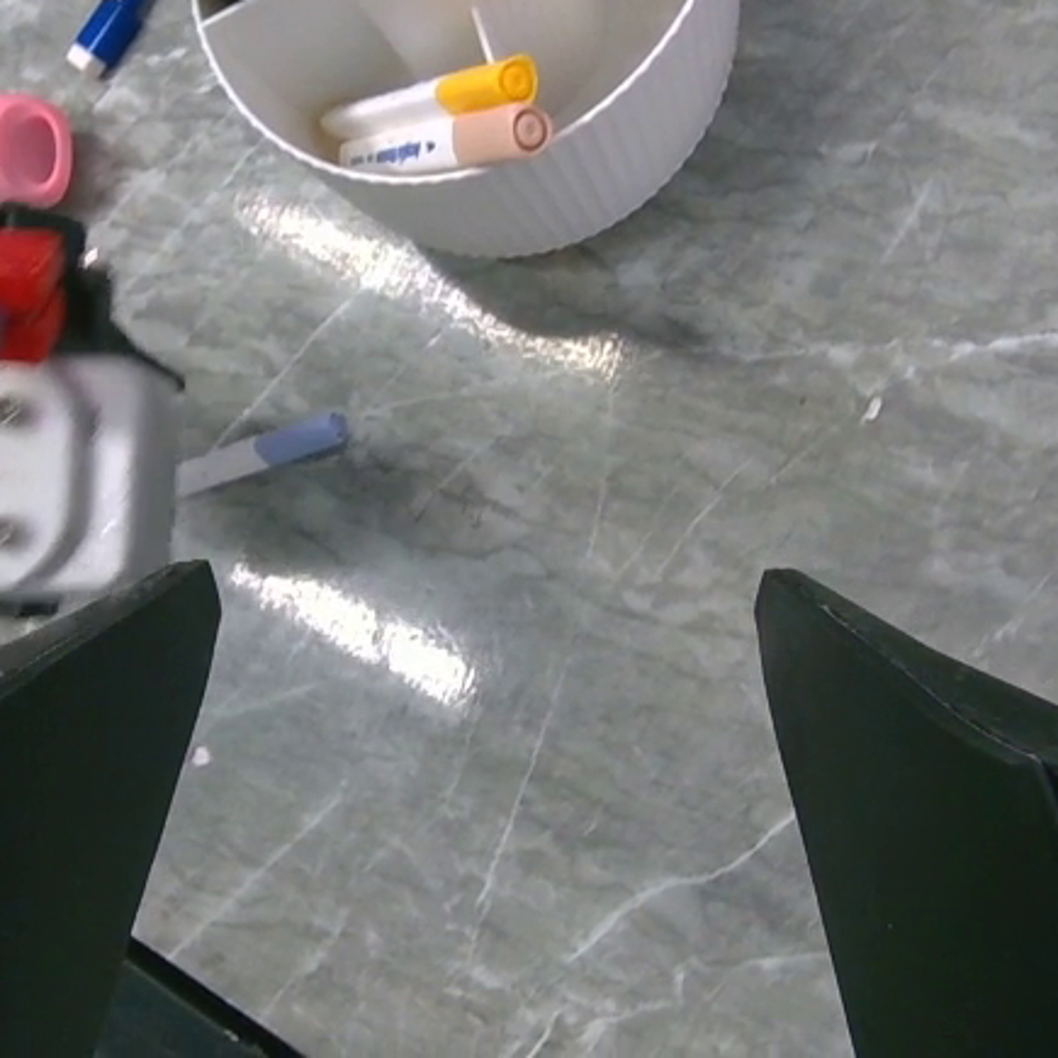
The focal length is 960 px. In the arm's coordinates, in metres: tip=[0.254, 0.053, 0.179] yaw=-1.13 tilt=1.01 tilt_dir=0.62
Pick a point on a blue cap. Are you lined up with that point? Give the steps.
Blue cap: at (115, 23)
Spot straight below the gripper: (648, 580)
Offset right in the picture ≈ -0.204 m
Offset up in the picture ≈ 0.218 m
Picture right, in the arm's axes = (cos(yaw), sin(yaw)) = (cos(-1.13), sin(-1.13)) = (0.427, -0.904)
Picture up, in the arm's axes = (-sin(yaw), cos(yaw)) = (0.904, 0.427)
Move = offset right * picture right + offset up * picture up = -0.204 * (0.427, -0.904) + 0.218 * (0.904, 0.427) = (0.110, 0.278) m
Goal = tip + move = (0.254, 0.053) + (0.110, 0.278) = (0.364, 0.331) m
Length of the move = sqrt(0.110^2 + 0.278^2) = 0.299 m
Lined up (within 0.02 m)? 0.299 >= 0.02, so no
